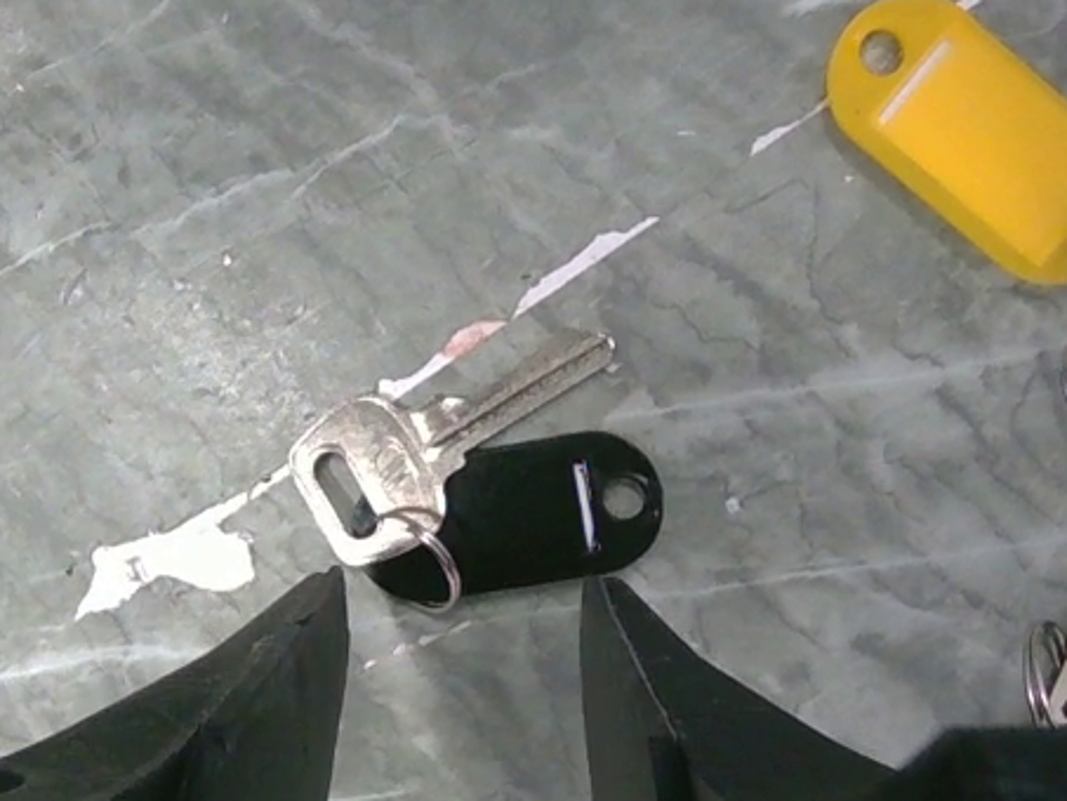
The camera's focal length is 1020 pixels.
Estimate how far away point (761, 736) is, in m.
0.084
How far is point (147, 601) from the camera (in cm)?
17.2
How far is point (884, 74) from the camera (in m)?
0.141
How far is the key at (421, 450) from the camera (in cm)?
16.2
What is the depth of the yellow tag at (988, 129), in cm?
12.8
